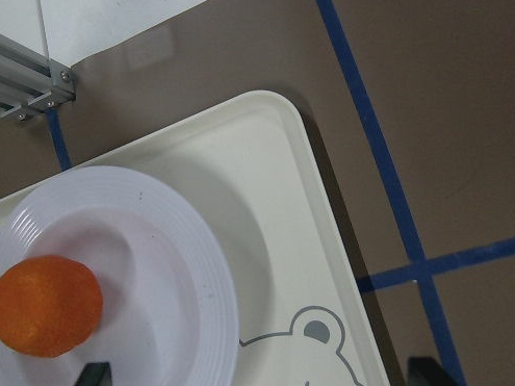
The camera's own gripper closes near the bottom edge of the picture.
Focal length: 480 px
Depth-wise, along the approach, the plate @ <166, 334> lies in front of the fingers by 192 mm.
Only counting the approach direction, the orange @ <46, 301> is forward of the fingertip plane by 156 mm.
